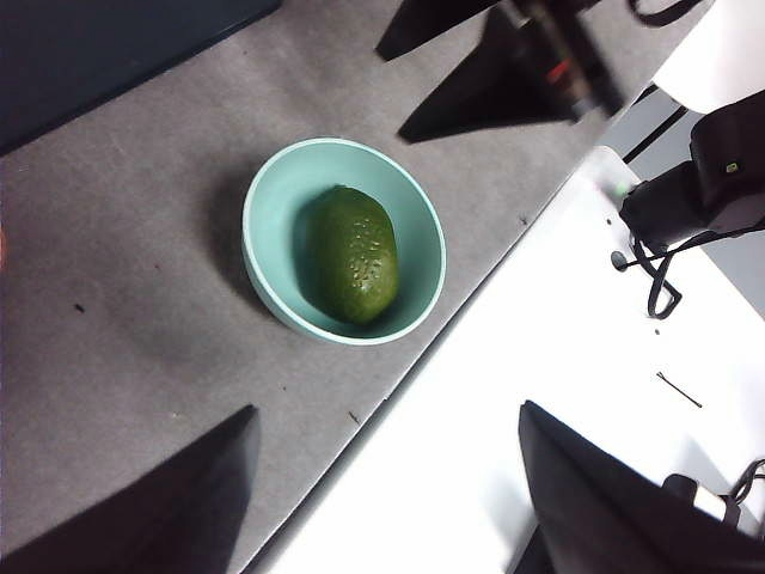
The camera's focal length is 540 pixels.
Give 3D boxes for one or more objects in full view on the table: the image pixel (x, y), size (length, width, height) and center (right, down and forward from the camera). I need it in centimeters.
- light teal bowl: [276, 197]; [12.0, 11.8, 5.6]; [-2.7, -2.1, 32.2] cm

